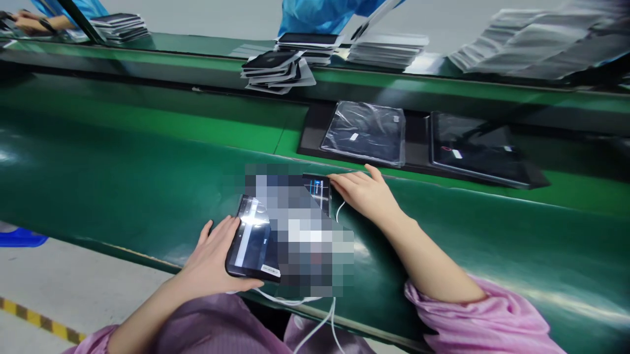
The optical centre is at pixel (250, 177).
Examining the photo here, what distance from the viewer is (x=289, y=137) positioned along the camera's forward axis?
42.0cm

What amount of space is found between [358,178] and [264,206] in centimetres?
18.1

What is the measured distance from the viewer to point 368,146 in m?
0.35

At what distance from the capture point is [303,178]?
318mm

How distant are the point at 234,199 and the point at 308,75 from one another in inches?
23.15

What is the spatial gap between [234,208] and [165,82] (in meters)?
0.73

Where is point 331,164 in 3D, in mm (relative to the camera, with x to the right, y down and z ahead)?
(189, -39, 361)

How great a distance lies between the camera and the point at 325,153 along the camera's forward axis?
36.3 cm

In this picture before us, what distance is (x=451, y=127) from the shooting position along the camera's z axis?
1.256ft

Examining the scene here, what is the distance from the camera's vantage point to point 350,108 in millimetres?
426

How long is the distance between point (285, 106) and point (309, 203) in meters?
0.42

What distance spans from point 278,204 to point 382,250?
20.8 cm

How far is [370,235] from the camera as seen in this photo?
28.5cm

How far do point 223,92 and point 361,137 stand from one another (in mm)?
502

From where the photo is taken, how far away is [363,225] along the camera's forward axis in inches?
11.48

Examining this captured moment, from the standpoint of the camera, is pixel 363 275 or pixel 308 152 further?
pixel 308 152

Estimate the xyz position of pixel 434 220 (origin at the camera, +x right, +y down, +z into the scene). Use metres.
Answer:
(0.347, 0.109, 0.293)

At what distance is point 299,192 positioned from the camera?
0.990 ft

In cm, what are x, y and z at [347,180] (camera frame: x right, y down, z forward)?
(17.0, 0.8, 27.5)
